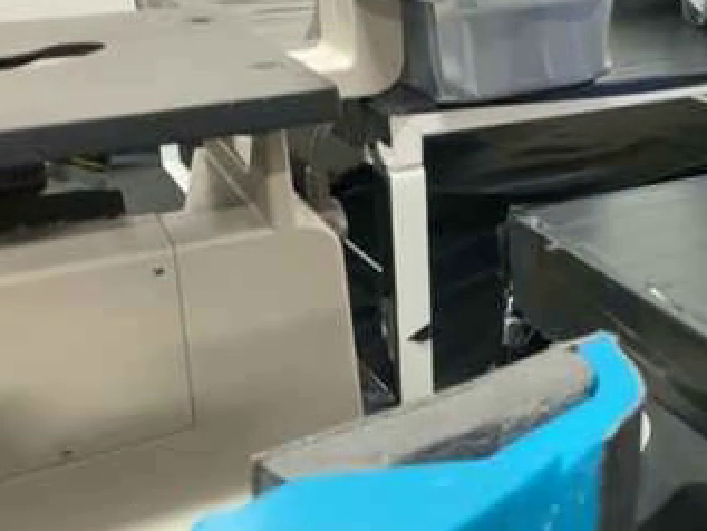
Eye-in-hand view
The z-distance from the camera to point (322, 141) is 46.4 cm.
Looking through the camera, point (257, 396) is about 38.1 cm away.
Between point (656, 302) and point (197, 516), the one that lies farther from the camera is point (197, 516).
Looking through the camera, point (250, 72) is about 33.8 cm away.
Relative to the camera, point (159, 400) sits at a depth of 37.0 cm.
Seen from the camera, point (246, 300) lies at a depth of 36.8 cm.
